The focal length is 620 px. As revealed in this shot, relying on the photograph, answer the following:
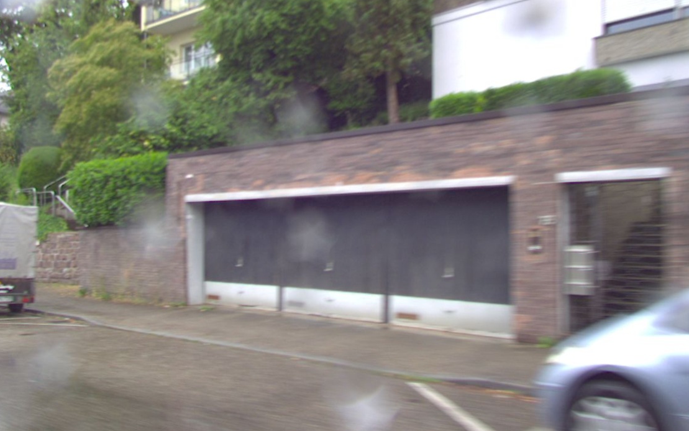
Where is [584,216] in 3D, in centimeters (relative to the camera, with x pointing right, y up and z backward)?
(351, -1, -934)

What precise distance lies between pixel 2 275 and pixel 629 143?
1166cm

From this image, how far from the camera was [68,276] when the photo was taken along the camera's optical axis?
19.6m

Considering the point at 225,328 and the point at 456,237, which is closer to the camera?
the point at 456,237

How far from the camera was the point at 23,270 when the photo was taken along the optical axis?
12.7m

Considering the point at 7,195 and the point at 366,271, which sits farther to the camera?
the point at 7,195

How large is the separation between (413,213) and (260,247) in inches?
148

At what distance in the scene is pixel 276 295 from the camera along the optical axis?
12.6 meters

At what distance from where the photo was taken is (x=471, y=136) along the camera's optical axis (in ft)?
31.1

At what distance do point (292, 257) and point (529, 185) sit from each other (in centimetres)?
518

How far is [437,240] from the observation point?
10341mm

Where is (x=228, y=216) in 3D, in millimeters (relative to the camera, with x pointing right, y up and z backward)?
(-2572, -24, -13601)

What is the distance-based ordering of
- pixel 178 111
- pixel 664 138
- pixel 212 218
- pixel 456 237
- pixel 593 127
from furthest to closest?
pixel 178 111, pixel 212 218, pixel 456 237, pixel 593 127, pixel 664 138

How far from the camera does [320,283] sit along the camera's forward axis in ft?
38.7

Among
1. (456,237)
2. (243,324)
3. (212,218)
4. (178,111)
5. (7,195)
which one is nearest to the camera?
(456,237)

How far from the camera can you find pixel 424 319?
10.5 meters

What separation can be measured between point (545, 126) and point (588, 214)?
165 centimetres

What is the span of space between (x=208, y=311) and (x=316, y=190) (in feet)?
14.1

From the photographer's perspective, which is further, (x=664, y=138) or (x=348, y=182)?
(x=348, y=182)

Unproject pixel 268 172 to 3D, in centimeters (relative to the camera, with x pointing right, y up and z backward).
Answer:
(-150, 82, -1212)

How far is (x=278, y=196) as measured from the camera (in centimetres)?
1192

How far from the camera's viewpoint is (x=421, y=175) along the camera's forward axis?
10025 mm

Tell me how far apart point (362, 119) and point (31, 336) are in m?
16.2
